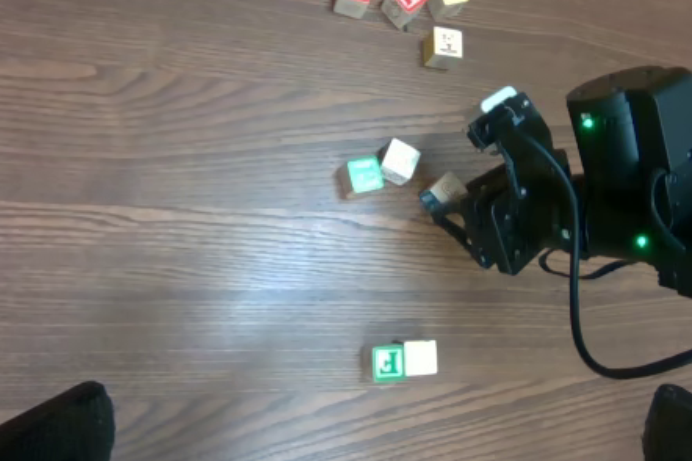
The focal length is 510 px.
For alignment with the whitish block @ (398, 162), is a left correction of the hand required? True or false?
False

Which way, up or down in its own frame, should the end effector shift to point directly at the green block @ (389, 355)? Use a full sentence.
To aim directly at the green block @ (389, 355), the end effector must shift, in its own frame, down.

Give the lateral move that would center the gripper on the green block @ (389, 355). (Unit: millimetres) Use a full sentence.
The left/right displacement of the green block @ (389, 355) relative to the tool tip is 15 mm to the right.

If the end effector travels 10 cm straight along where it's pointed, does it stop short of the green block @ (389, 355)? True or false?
True

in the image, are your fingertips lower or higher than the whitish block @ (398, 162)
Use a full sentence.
In the image, the fingertips appear lower than the whitish block @ (398, 162).

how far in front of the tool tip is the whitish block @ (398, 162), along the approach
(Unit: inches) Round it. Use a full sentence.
Measured along the approach axis, the fingertips are short of the whitish block @ (398, 162) by 15 in.

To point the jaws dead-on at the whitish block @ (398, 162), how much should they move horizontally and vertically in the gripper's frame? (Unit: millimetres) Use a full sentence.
To center the whitish block @ (398, 162) on the tool axis, the gripper moves 25 mm to the right and 79 mm down.

